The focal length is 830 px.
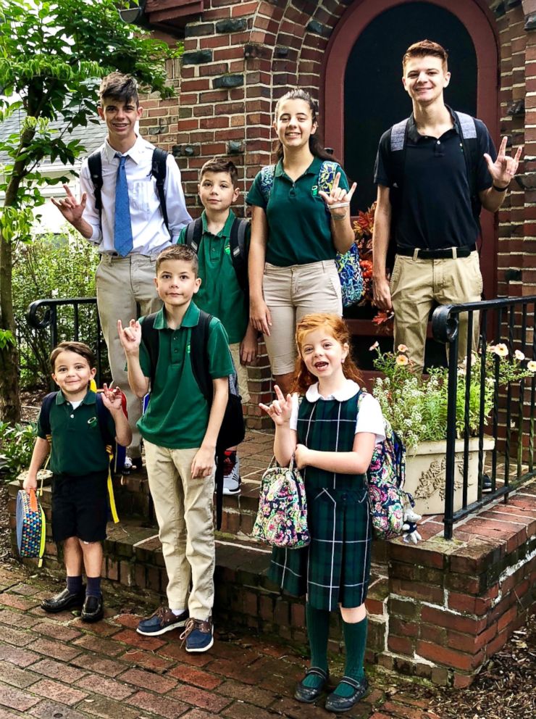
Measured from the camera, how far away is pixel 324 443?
2.97 meters

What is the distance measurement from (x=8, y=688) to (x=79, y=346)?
1.48 m

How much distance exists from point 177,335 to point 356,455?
1004 millimetres

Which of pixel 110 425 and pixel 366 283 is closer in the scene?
pixel 110 425

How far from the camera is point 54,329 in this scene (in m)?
4.68

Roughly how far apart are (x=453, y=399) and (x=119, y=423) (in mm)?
1497

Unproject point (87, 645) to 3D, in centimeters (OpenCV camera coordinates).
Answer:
(-79, 124, 360)

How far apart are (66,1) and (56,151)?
878 millimetres

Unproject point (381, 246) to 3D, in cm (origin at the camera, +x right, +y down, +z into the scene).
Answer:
(55, -55, 401)

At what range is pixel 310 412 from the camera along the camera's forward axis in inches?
119

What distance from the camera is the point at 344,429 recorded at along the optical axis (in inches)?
117

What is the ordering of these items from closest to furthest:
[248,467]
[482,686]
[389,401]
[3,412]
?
[482,686], [389,401], [248,467], [3,412]

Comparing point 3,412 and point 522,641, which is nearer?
point 522,641

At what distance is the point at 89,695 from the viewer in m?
3.17

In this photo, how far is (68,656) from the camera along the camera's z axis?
3.49 m

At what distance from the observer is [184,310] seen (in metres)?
3.46

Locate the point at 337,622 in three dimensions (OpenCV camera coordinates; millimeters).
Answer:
(285, 1084, 3404)

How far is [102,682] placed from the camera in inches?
128

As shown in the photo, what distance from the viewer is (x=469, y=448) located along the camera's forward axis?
371 cm

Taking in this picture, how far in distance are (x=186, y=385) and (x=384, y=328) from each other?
78.3 inches

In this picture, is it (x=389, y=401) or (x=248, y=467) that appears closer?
(x=389, y=401)

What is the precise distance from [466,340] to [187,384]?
4.45 feet

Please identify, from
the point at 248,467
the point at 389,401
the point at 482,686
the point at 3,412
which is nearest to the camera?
the point at 482,686
